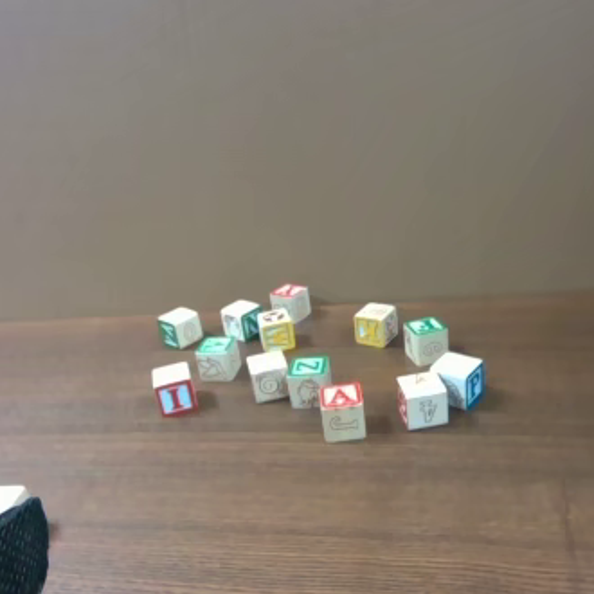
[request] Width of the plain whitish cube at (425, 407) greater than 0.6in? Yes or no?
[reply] yes
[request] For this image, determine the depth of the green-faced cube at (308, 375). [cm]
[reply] 45.6
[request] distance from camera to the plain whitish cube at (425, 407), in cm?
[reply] 41.6
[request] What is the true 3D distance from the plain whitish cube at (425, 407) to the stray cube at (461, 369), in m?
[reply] 0.044
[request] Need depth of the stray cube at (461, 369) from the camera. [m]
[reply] 0.436
